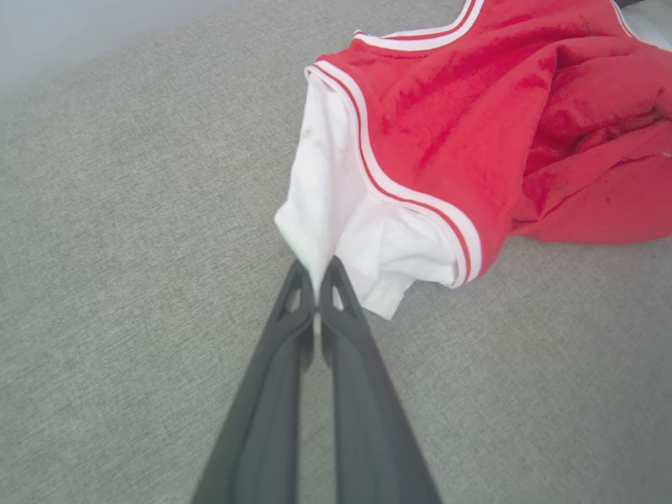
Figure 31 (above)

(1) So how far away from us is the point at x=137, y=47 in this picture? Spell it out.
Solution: Twenty-six centimetres
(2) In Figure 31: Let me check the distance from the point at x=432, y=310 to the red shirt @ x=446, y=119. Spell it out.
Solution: Twelve centimetres
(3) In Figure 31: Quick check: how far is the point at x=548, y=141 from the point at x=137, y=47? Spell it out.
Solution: Thirty-one centimetres
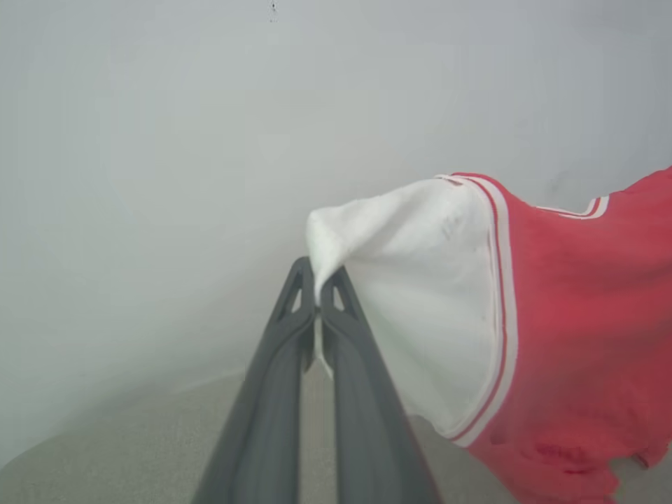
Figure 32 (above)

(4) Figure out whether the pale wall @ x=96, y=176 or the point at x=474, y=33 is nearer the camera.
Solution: The pale wall @ x=96, y=176
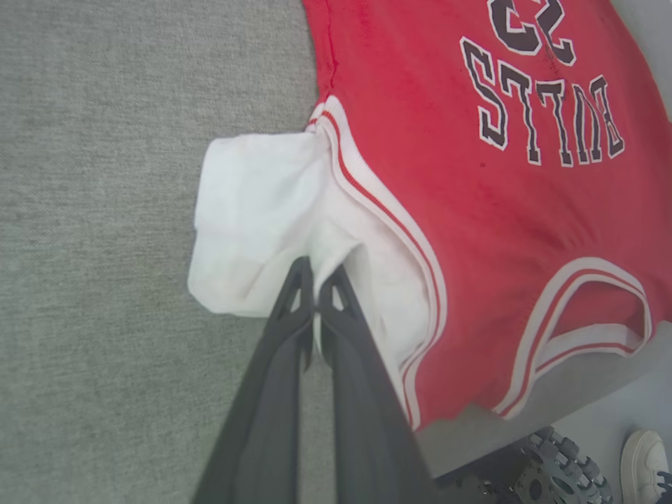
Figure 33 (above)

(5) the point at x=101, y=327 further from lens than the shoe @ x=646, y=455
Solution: No
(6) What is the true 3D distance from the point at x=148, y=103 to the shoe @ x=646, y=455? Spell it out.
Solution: Ninety-five centimetres
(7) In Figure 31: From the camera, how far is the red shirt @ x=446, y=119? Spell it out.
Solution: Twenty-one centimetres
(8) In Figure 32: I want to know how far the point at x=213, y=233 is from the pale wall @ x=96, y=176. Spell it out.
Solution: Nineteen centimetres
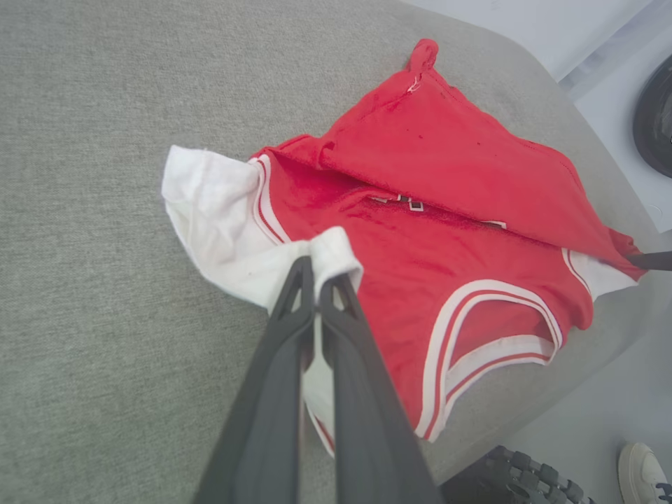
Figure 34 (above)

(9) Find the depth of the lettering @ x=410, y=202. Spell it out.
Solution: Twenty-five centimetres
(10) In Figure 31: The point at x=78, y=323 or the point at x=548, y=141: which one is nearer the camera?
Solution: The point at x=78, y=323
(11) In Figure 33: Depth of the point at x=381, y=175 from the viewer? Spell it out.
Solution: Sixteen centimetres
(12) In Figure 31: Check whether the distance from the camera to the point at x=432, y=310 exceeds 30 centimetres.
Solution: No
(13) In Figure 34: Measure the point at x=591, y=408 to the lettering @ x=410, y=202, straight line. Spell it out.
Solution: Seventy-two centimetres
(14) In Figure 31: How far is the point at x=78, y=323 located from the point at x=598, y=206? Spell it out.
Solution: Thirty centimetres
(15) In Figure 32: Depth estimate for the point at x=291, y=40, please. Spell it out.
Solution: Fifty centimetres
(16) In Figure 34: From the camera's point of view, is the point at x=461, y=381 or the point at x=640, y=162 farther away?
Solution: The point at x=640, y=162
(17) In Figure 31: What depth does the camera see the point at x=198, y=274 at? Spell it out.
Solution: Nineteen centimetres
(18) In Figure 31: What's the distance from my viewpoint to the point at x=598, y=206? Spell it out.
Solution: Twenty centimetres
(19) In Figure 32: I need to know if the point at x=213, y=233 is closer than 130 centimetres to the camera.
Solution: Yes
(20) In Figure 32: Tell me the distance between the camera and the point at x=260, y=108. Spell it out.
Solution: Fifty-two centimetres
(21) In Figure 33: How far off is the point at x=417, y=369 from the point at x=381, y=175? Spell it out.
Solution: Nine centimetres
